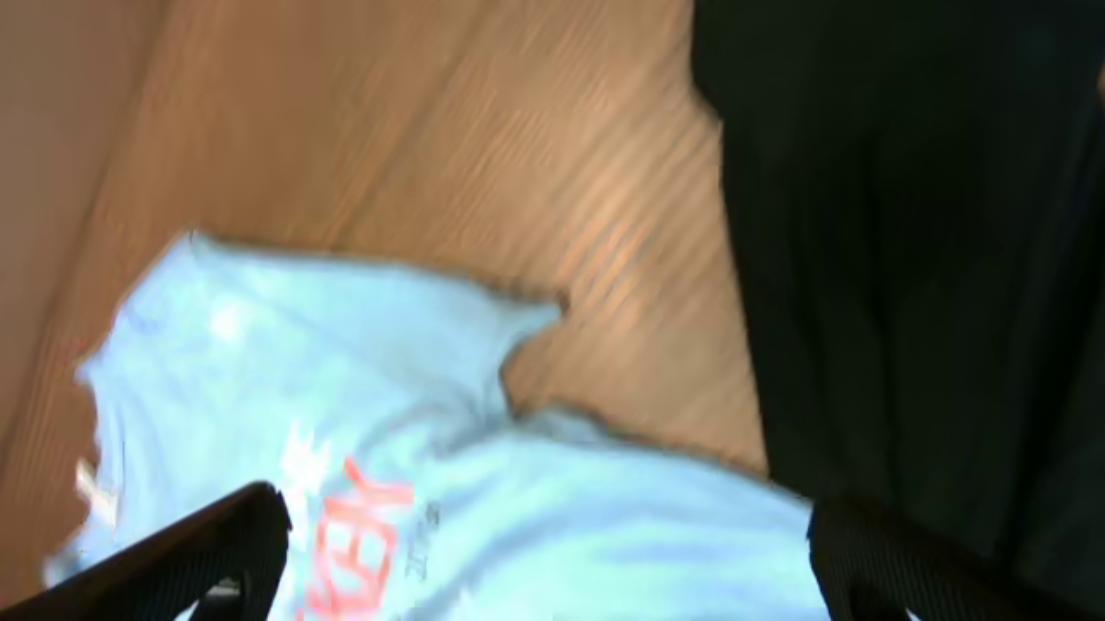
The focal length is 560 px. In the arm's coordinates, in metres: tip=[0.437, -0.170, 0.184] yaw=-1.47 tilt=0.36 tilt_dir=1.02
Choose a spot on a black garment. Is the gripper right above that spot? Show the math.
Black garment: pixel (898, 225)
Spot straight below the gripper: (661, 301)
Gap right in the picture ≈ 0.097 m
Gap up in the picture ≈ 0.039 m
Picture right, in the arm's axes = (cos(yaw), sin(yaw)) = (cos(-1.47), sin(-1.47)) = (0.101, -0.995)
Picture up, in the arm's axes = (-sin(yaw), cos(yaw)) = (0.995, 0.101)
Move = gap right × picture right + gap up × picture up = 0.097 × (0.101, -0.995) + 0.039 × (0.995, 0.101) = (0.049, -0.093) m
Target = tip + move = (0.437, -0.170) + (0.049, -0.093) = (0.486, -0.263) m
Distance to move = √(0.049² + (-0.093)²) = 0.105 m
Lined up (within 0.02 m)? 0.105 ≥ 0.02, so no
